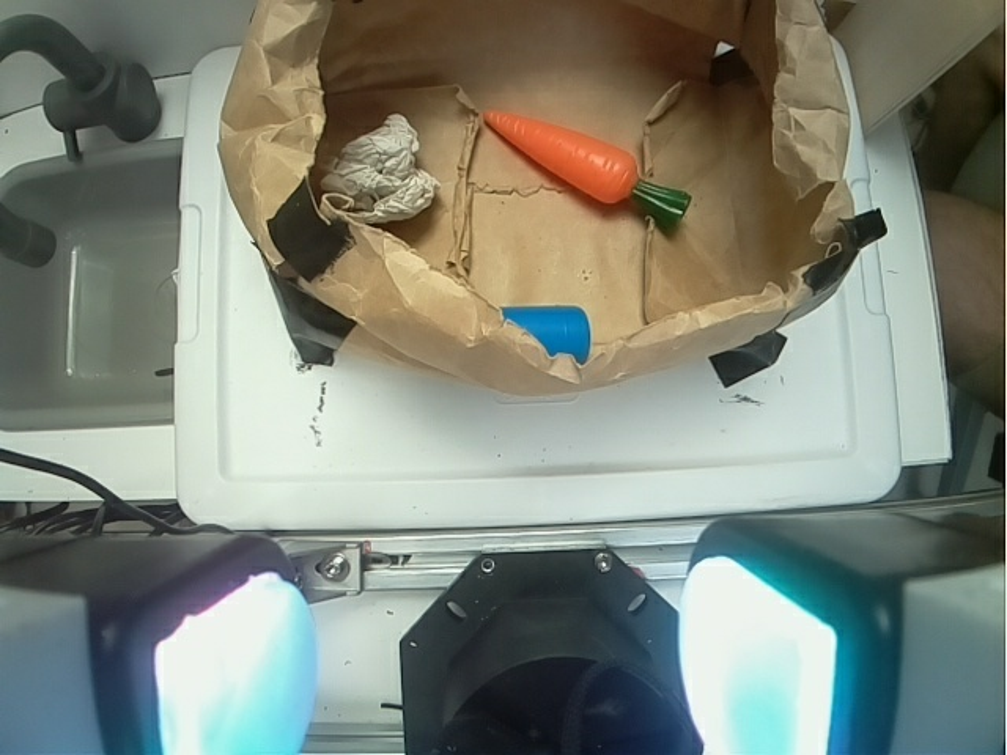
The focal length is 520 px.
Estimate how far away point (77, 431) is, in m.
0.310
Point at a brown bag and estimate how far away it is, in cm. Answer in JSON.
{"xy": [472, 338], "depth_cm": 16.8}
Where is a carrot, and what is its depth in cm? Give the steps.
Position in the image: (573, 156)
Endpoints: (487, 113), (683, 211)
Size in pixels = sqrt((683 - 487)**2 + (211 - 113)**2) = 219 px
True size ~ 12.4 cm
Distance = focal length * true size / size in pixels = 520 * 12.4 / 219 = 29.4 cm
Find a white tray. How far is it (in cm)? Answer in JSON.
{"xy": [553, 447], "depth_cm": 28.2}
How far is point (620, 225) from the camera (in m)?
0.295
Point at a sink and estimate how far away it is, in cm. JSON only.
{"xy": [95, 315], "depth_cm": 33.0}
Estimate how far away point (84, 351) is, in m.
0.325
